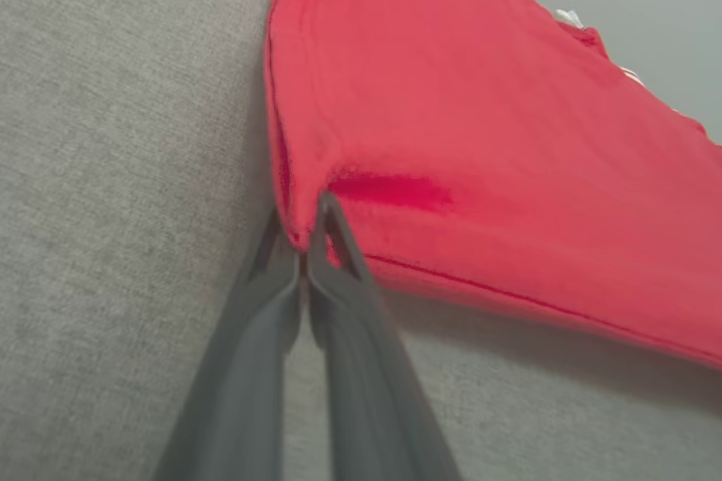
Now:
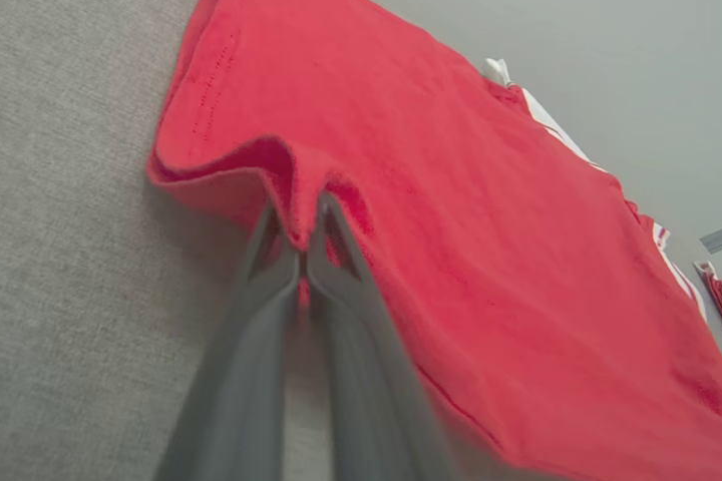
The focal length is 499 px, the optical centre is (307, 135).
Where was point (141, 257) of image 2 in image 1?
[230, 240]
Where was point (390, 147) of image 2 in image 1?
[493, 127]
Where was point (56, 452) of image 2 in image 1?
[143, 456]
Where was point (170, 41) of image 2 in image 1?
[253, 12]
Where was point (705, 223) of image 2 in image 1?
out of view
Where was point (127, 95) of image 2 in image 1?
[211, 67]
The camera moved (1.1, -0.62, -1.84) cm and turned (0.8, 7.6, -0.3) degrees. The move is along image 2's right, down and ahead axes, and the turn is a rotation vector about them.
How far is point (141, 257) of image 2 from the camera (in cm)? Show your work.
In image 1: (230, 240)
Lens distortion: small
Without the rotation = (230, 240) rotated by (-0.8, -7.6, 0.3) degrees = (159, 250)
Disparity in x = 159 - 141 = 18 px
Pixels from centre = 159 - 307 = -148 px
Depth = (focal length * move right - pixels from centre * move ahead) / disparity = (499 * 1.1 - (-148) * (-1.84)) / 18 = (548.9 - 272.32) / 18 = 276.58 / 18 = 15.4 cm
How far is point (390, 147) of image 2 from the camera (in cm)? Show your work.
In image 1: (493, 127)
Lens distortion: small
Without the rotation = (493, 127) rotated by (-0.8, -7.6, 0.3) degrees = (421, 135)
Disparity in x = 421 - 390 = 31 px
Pixels from centre = 421 - 307 = 114 px
Depth = (focal length * move right - pixels from centre * move ahead) / disparity = (499 * 1.1 - 114 * (-1.84)) / 31 = (548.9 - (-209.76)) / 31 = 758.66 / 31 = 24.5 cm
